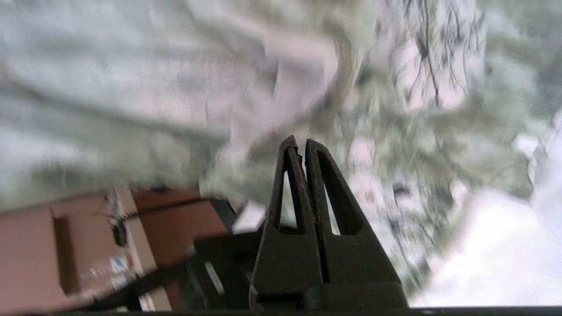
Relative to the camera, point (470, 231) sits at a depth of 0.263 meters.
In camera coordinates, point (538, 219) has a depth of 0.223 meters.
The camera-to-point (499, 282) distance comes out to 0.252 meters.
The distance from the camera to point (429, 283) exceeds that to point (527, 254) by 0.057 meters.
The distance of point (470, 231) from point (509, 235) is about 0.029 meters.
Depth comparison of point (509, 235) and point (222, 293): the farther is point (222, 293).
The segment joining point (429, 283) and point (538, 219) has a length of 0.116 meters.
